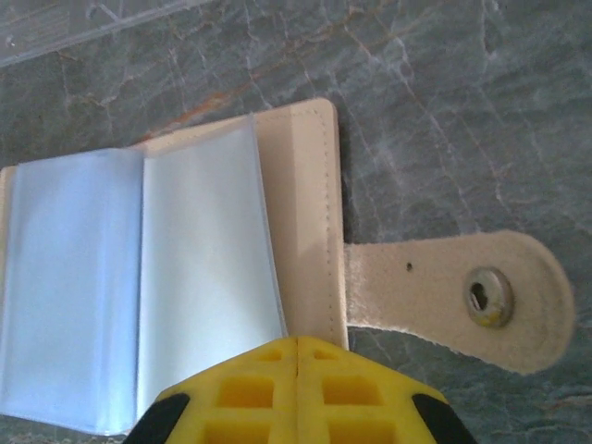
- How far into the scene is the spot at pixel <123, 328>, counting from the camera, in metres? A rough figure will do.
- The camera is 0.12 m from the spot at pixel <123, 328>.
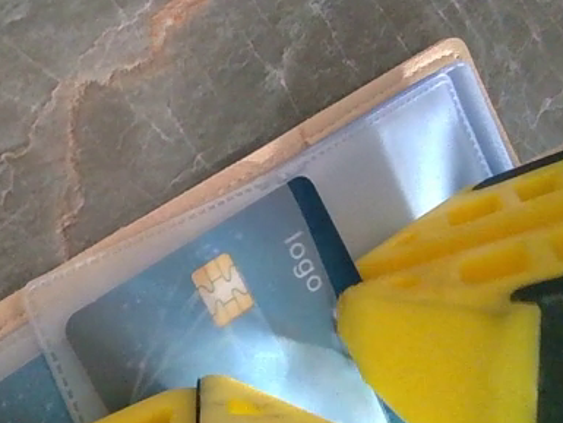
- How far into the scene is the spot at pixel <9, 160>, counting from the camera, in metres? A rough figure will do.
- The camera is 0.09 m from the spot at pixel <9, 160>.
